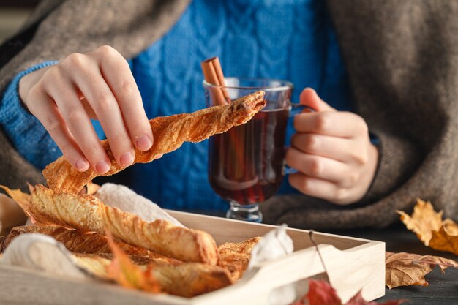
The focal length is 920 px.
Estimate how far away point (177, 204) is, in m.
1.29
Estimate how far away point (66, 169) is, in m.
0.78
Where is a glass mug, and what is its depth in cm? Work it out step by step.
Position in the image: (249, 148)
Opposite edges: (239, 219), (261, 79)
Span in pixels = sqrt((261 - 239)^2 + (219 - 79)^2) = 142 px
Physical span: about 14.8 cm
Depth = focal length * physical span / span in pixels = 920 * 14.8 / 142 = 95.9 cm
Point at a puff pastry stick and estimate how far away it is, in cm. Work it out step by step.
Position in the image: (164, 140)
Opposite edges: (47, 183), (263, 100)
Span in pixels = sqrt((263 - 47)^2 + (183 - 100)^2) = 231 px
Physical span: about 18.7 cm
Depth = focal length * physical span / span in pixels = 920 * 18.7 / 231 = 74.5 cm
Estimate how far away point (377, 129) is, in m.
1.23
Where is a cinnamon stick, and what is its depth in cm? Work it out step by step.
Position in the image: (215, 80)
Opposite edges: (208, 58), (224, 104)
Span in pixels = sqrt((224 - 208)^2 + (104 - 58)^2) = 49 px
Physical span: about 4.9 cm
Depth = focal length * physical span / span in pixels = 920 * 4.9 / 49 = 92.0 cm
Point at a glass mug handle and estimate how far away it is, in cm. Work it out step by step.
Position in the image: (292, 113)
Opposite edges: (288, 174), (300, 104)
Span in pixels = sqrt((300 - 288)^2 + (174 - 104)^2) = 71 px
Physical span: about 7.9 cm
Depth = focal length * physical span / span in pixels = 920 * 7.9 / 71 = 102.4 cm
